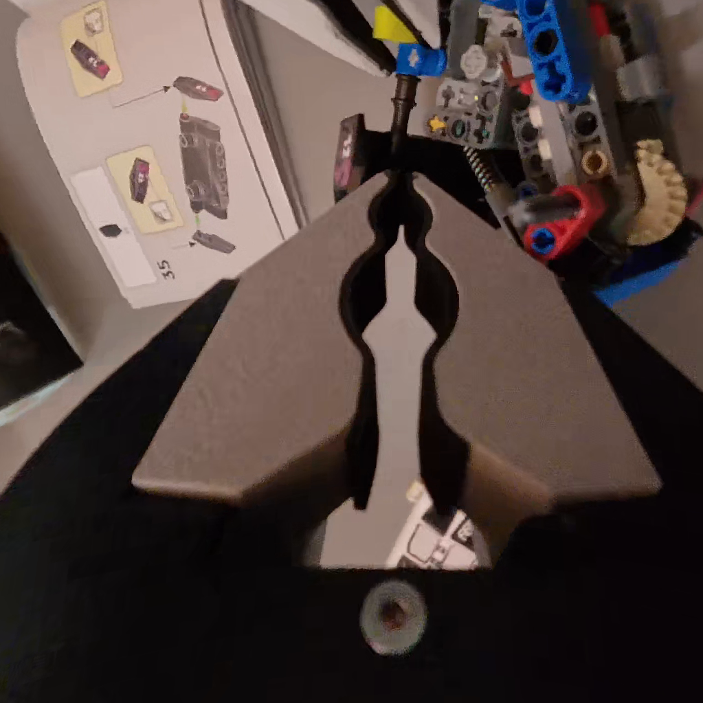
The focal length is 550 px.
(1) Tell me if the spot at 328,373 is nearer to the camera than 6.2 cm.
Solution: No.
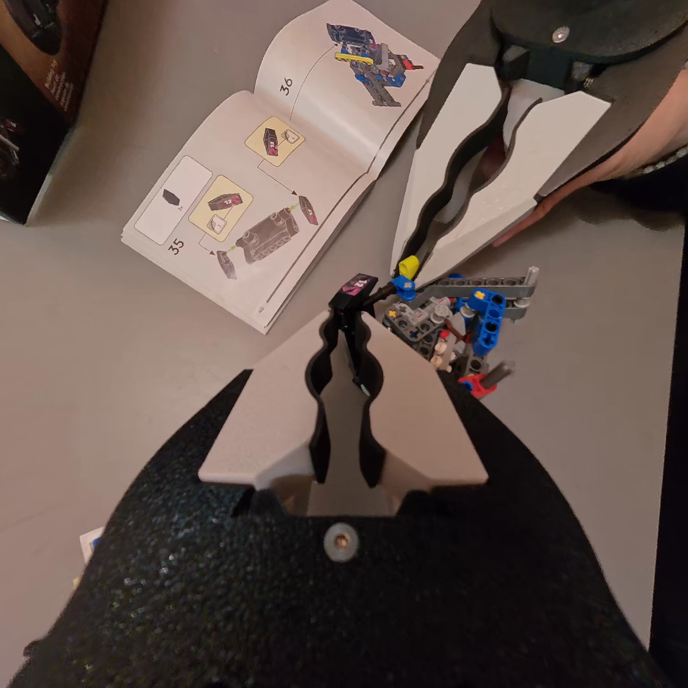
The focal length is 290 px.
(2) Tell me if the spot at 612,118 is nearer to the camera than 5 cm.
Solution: No.
